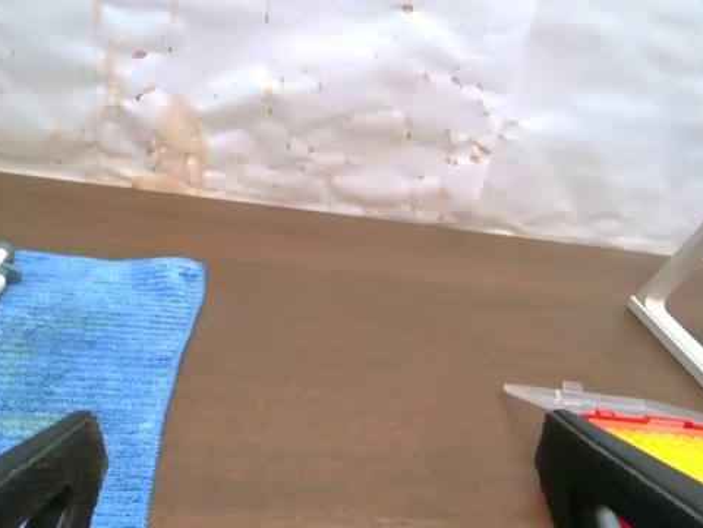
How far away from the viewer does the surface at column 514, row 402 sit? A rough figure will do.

15 inches

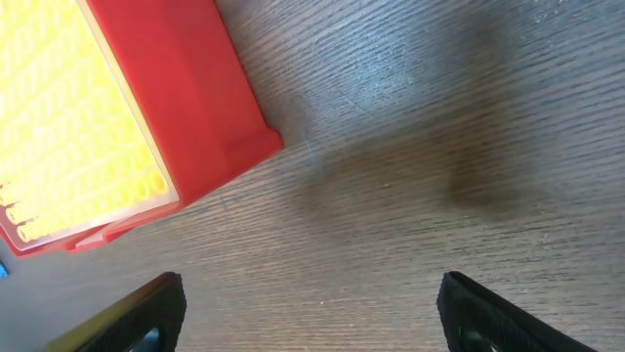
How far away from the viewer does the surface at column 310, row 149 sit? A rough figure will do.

5 inches

